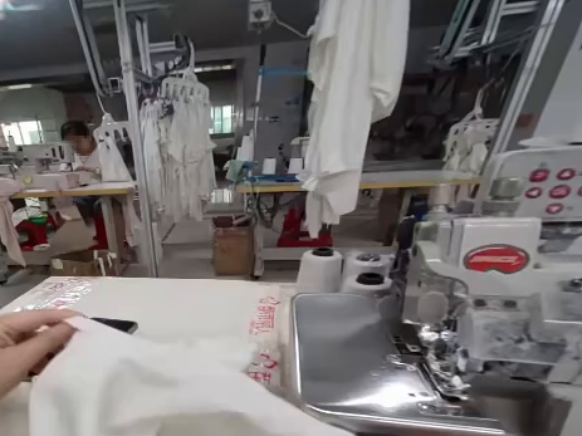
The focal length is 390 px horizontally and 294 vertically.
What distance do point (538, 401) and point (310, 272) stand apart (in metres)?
0.339

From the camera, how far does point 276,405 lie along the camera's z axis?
0.223 meters

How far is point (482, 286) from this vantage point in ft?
0.854

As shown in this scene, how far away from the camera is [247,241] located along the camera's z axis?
8.706 ft

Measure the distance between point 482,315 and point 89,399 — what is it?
0.221 m

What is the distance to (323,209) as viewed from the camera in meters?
1.296

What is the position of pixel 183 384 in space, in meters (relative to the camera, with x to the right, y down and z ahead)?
(-0.054, 0.118, 0.188)

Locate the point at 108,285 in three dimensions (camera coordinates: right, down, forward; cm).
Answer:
(-32.1, 15.1, 64.6)

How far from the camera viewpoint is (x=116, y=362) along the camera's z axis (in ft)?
0.600

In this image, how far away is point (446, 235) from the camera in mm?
293

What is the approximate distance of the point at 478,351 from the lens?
0.762 feet

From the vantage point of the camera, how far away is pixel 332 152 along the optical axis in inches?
43.59

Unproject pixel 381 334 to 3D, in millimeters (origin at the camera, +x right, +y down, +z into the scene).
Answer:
(78, 136, 364)

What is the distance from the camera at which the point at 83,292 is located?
0.604 meters
